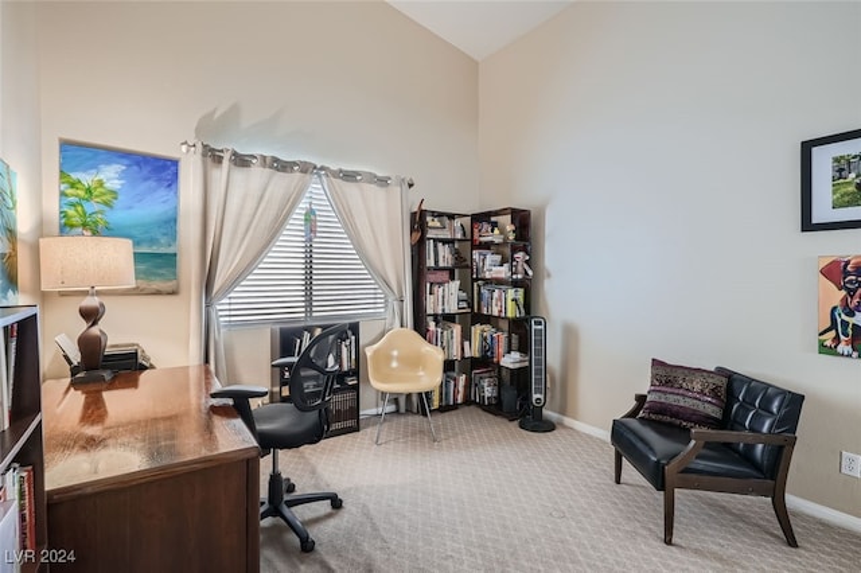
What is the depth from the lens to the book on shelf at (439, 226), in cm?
394.1
